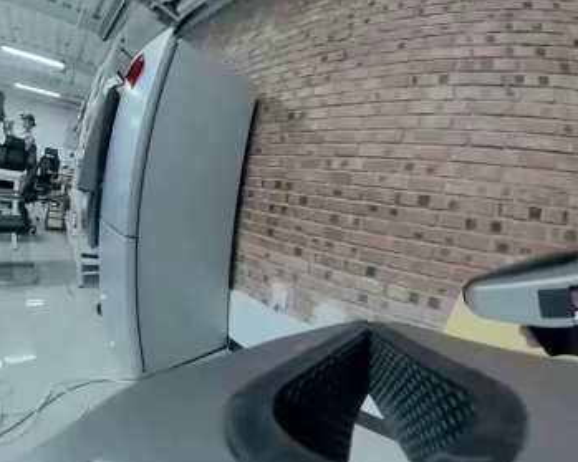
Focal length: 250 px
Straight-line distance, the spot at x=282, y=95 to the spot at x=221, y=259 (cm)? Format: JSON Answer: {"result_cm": 92}
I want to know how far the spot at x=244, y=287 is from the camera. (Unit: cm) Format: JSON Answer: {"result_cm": 144}
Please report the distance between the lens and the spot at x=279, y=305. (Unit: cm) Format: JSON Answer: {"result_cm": 126}
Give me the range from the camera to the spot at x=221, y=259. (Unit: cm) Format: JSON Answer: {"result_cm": 137}
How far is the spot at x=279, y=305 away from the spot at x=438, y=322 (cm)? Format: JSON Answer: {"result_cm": 76}
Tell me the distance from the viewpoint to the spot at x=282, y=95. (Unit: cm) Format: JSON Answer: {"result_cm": 125}
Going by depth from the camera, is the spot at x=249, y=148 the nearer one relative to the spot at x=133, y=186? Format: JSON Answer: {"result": false}
